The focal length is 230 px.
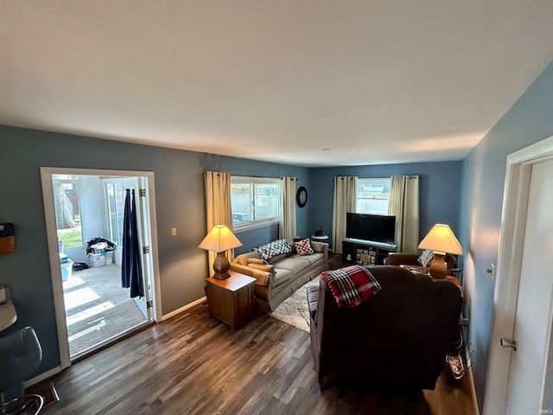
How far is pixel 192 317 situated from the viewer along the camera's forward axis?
3.35 meters

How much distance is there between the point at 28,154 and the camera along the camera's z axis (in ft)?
7.00

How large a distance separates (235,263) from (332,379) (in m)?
2.15

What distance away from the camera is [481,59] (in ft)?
3.24

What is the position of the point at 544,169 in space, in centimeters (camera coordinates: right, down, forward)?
(148, -21, 129)

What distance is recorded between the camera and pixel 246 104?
1537 millimetres

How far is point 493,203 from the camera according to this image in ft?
6.33

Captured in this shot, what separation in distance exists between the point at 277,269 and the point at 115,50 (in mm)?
3697

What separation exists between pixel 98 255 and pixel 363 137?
235 inches

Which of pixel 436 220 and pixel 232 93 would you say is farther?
pixel 436 220

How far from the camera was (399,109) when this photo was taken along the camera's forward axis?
1633 mm

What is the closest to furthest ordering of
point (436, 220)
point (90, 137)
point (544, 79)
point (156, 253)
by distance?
1. point (544, 79)
2. point (90, 137)
3. point (156, 253)
4. point (436, 220)

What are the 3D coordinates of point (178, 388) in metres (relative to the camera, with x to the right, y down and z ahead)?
(-0.92, 1.70, 2.19)

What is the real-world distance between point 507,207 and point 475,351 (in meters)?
1.50

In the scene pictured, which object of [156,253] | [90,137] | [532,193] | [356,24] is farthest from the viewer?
[156,253]

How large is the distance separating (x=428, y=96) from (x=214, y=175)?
299cm

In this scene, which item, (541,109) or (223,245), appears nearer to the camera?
(541,109)

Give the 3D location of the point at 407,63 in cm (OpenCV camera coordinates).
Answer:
(57, -63, 103)

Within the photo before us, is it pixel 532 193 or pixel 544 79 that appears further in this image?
pixel 532 193

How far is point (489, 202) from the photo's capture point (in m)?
2.07

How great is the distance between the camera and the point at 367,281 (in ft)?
5.60

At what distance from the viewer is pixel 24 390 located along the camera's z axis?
2141mm

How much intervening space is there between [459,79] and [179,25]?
130 cm
